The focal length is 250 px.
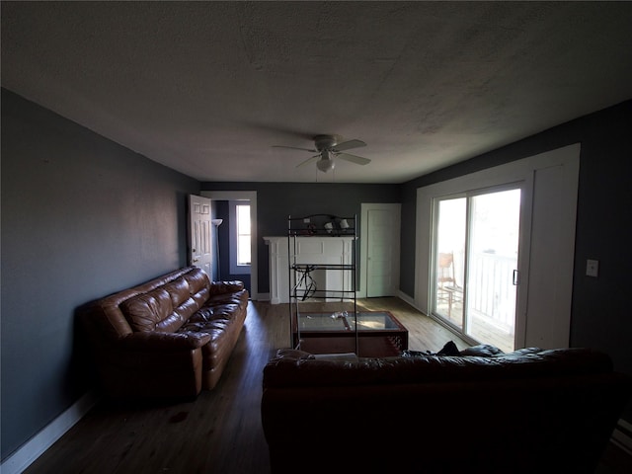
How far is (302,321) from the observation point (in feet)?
10.8

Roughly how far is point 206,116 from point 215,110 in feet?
0.49

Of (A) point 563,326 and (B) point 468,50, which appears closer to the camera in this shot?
(B) point 468,50

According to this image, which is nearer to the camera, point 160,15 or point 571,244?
point 160,15

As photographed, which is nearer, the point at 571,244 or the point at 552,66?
the point at 552,66

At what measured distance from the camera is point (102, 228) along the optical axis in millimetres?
2334

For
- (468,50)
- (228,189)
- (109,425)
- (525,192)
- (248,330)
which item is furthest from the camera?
(228,189)

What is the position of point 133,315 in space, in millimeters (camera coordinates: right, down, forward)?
(-1624, 700, 2248)

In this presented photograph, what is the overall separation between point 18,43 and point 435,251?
15.5 feet

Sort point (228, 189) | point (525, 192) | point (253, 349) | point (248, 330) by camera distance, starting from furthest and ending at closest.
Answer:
point (228, 189), point (248, 330), point (253, 349), point (525, 192)

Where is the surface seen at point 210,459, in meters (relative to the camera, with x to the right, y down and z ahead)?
(-0.70, 1.49, 1.68)

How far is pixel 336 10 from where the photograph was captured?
3.20 ft

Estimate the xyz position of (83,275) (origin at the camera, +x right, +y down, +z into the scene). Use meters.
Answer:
(-1.95, 0.32, 2.11)

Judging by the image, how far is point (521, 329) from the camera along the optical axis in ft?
8.62

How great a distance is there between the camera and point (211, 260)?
5.10 meters

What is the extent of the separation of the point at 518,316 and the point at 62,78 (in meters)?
4.15

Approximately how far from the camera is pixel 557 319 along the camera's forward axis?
88.5 inches

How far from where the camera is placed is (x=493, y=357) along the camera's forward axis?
144cm

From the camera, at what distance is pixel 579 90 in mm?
1597

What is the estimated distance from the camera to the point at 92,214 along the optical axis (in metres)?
2.22

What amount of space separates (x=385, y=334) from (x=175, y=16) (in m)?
2.91

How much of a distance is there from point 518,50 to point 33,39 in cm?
224

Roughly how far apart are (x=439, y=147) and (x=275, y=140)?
181 cm
